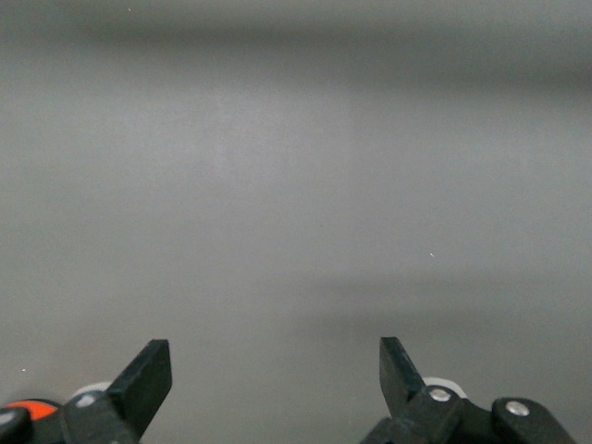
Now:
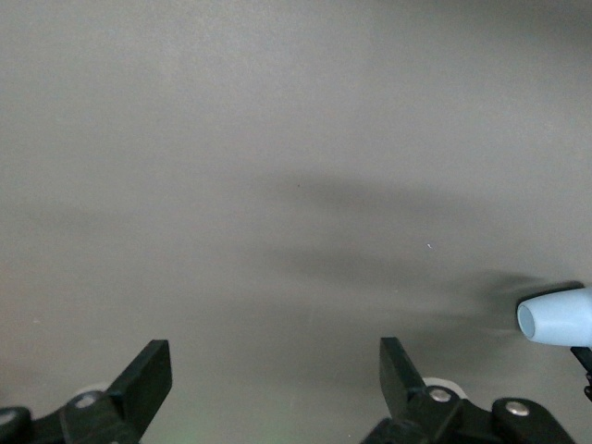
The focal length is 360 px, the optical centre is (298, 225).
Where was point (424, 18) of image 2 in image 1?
[383, 98]
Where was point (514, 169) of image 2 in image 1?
[479, 185]
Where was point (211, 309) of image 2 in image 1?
[269, 338]
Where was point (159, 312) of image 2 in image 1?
[228, 347]
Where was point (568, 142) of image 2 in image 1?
[512, 158]
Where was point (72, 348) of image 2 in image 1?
hidden
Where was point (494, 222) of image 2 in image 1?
[477, 227]
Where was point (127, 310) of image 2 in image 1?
[202, 350]
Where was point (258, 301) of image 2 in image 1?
[306, 324]
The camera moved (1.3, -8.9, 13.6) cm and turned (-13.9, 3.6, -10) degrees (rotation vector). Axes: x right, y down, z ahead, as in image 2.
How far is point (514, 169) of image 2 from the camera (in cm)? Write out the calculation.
In image 1: (479, 185)
Lens distortion: small
Without the rotation = (479, 185) rotated by (13.9, -3.6, 10) degrees = (471, 127)
Shift in x = 471 − 514 = -43 px
Pixels from centre = 471 − 298 = 173 px
Depth = (focal length × move right − pixels from centre × move ahead) ÷ shift = (360 × 1.3 − 173 × 13.6) ÷ (-43) = (468 − 2352.8) ÷ (-43) = -1884.8 ÷ (-43) = 43.8 cm
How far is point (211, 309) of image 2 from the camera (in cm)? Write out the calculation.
In image 1: (269, 338)
Lens distortion: small
Without the rotation = (269, 338) rotated by (13.9, -3.6, 10) degrees = (237, 240)
Shift in y = 240 − 309 = -69 px
Pixels from centre = 240 − 225 = 15 px
Depth = (focal length × move down − pixels from centre × move ahead) ÷ shift = (360 × (-8.9) − 15 × 13.6) ÷ (-69) = (-3204 − 204) ÷ (-69) = -3408 ÷ (-69) = 49.4 cm
